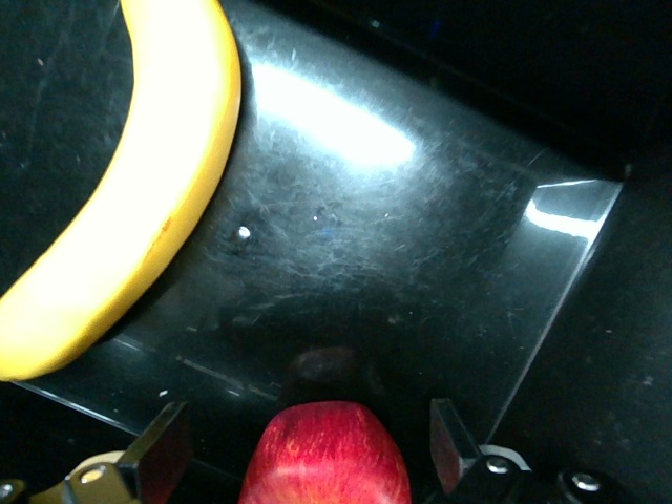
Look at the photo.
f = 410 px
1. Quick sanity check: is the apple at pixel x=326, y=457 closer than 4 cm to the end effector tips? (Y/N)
Y
